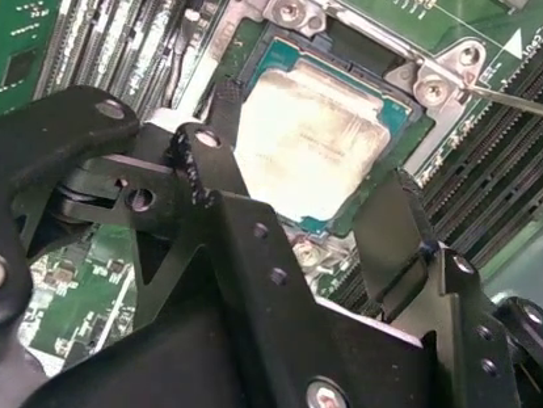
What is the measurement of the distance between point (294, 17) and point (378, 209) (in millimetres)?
57

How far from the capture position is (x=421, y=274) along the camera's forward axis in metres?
0.115

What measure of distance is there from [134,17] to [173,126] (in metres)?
0.039

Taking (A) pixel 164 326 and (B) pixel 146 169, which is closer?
(A) pixel 164 326

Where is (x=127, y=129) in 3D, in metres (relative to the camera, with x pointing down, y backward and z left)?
(-0.015, -0.103, 0.029)

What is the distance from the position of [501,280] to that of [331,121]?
3.64 inches

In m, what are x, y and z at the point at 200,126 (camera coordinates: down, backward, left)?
(-0.017, -0.115, 0.016)

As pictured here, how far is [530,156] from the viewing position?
0.161 m

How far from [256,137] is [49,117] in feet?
0.227

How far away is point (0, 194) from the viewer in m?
0.072

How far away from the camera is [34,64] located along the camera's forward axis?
0.140 m

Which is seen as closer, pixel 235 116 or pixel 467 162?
pixel 235 116

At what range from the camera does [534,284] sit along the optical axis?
17.5 cm

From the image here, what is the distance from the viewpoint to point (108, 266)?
7.67 inches

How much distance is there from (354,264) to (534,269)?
6.1 centimetres

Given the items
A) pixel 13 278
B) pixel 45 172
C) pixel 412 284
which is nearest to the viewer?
pixel 13 278

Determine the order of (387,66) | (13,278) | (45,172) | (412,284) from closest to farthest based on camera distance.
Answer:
1. (13,278)
2. (45,172)
3. (412,284)
4. (387,66)

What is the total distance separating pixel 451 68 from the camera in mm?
145

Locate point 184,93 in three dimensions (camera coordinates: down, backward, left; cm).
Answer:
(-3.2, -15.2, 2.6)

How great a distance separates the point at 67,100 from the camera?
100 mm

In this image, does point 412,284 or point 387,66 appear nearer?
point 412,284

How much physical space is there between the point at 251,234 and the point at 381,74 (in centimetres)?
8.3

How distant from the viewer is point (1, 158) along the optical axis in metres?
0.078
